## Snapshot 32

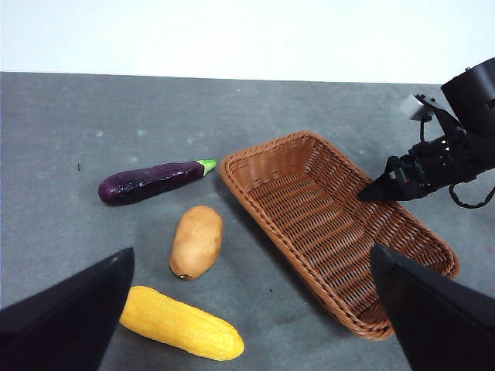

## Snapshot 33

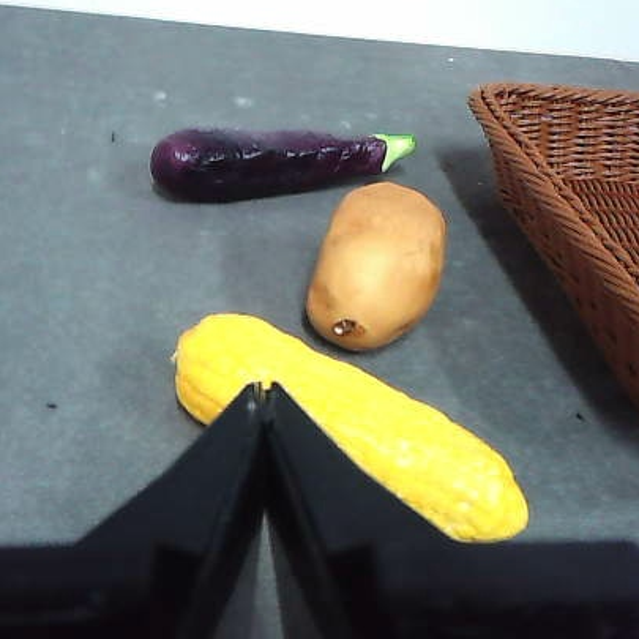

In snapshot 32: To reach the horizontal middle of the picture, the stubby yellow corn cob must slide right.
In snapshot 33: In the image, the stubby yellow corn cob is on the right.
